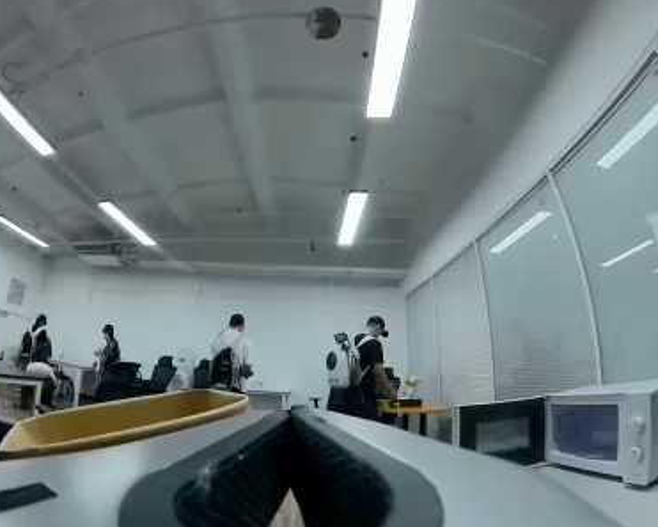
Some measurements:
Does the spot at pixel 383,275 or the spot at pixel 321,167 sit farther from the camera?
the spot at pixel 383,275
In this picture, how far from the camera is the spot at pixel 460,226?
2.84 m
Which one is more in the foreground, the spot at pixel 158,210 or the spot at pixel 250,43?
the spot at pixel 250,43
